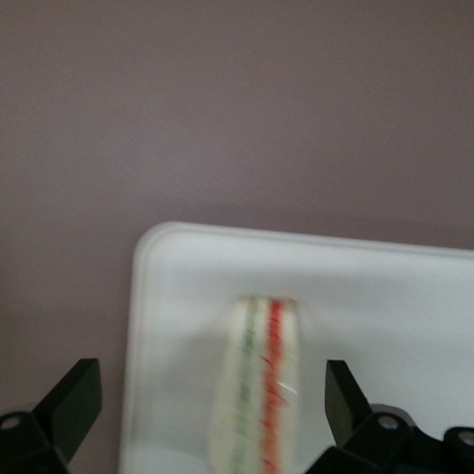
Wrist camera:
Operator: Verify: TCP axis passes within 4.1 cm of the sandwich.
Robot: No
Operator: Which way must you shift to be aligned with the tray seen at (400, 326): left or right?
Robot: Right
Operator: Along the approach axis only, how far from the fingertips to the sandwich?
Robot: ~9.8 cm
Operator: Measured only along the gripper's pointing direction, how far away from the fingertips is the tray?
Robot: ~15.6 cm
